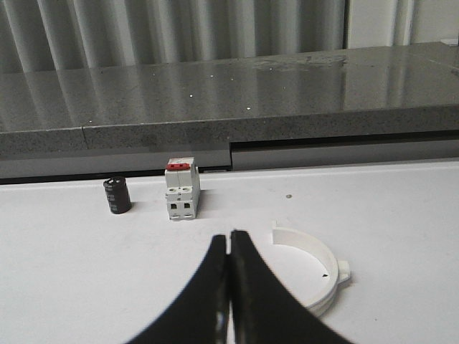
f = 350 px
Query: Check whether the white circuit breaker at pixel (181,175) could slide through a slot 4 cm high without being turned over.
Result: No.
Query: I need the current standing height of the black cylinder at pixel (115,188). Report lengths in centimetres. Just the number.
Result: 4.7
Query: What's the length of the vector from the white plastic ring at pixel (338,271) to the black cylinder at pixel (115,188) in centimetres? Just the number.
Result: 30.8
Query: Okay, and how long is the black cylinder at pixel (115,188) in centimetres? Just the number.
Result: 5.3
